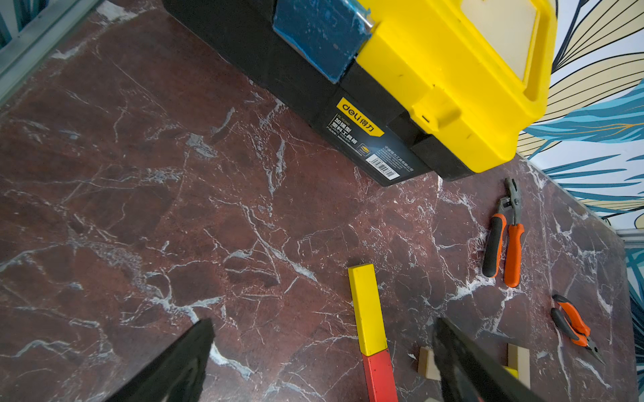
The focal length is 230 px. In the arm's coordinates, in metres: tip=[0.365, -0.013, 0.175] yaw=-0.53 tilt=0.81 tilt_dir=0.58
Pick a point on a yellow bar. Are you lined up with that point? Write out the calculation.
Yellow bar: pixel (365, 310)
Going straight down, the gripper lands at: (257, 288)
Error right in the picture ≈ 0.120 m
Error up in the picture ≈ -0.026 m
Picture right, in the arm's axes = (cos(yaw), sin(yaw)) = (cos(-0.53), sin(-0.53)) = (0.863, -0.506)
Picture up, in the arm's axes = (-sin(yaw), cos(yaw)) = (0.506, 0.863)
Move = error right × picture right + error up × picture up = 0.120 × (0.863, -0.506) + (-0.026) × (0.506, 0.863) = (0.090, -0.083) m
Goal = tip + move = (0.365, -0.013) + (0.090, -0.083) = (0.455, -0.096) m
Length of the move = √(0.090² + (-0.083)²) = 0.122 m
Lined up (within 0.02 m)? 0.122 ≥ 0.02, so no
